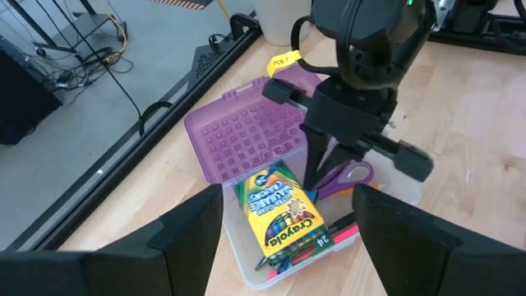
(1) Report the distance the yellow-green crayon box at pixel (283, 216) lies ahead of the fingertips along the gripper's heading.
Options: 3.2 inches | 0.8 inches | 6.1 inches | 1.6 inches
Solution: 6.1 inches
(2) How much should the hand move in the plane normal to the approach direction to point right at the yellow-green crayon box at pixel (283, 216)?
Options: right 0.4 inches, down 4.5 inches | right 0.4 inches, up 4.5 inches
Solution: right 0.4 inches, down 4.5 inches
